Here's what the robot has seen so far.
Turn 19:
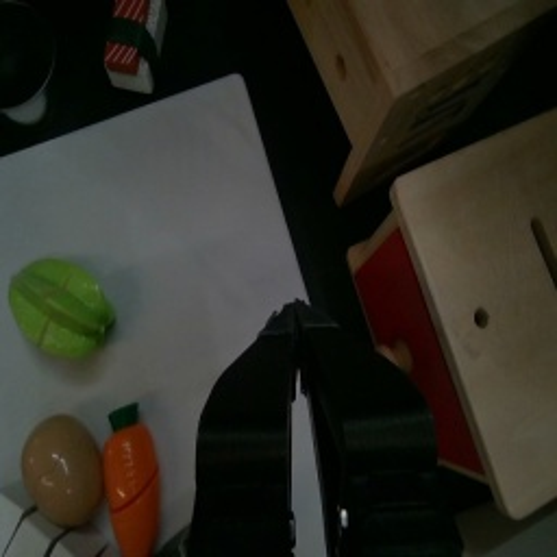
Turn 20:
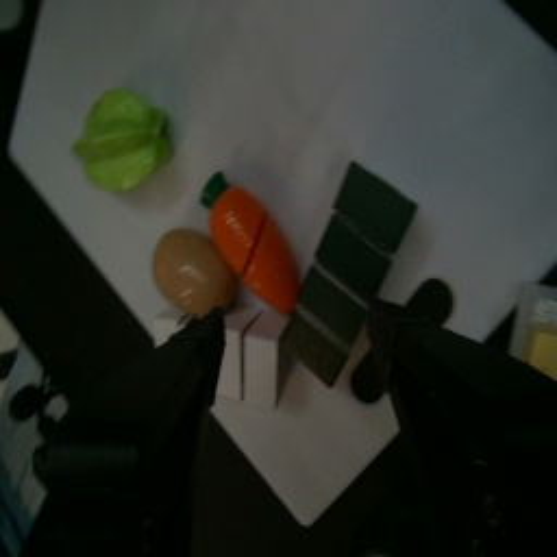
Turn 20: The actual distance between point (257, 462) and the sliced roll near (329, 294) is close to 5.4 in.
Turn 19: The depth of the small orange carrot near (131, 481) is 8.8 in.
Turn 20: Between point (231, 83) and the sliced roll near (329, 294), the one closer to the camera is the sliced roll near (329, 294).
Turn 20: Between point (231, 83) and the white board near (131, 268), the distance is 5.6 in.
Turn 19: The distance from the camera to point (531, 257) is 8.4 in.
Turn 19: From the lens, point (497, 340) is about 7.9 in away.
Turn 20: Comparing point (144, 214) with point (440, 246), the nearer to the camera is point (440, 246).
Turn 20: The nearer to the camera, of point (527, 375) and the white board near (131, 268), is point (527, 375).
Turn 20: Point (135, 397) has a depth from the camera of 3.2 in.
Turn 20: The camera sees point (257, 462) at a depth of 10.6 in.
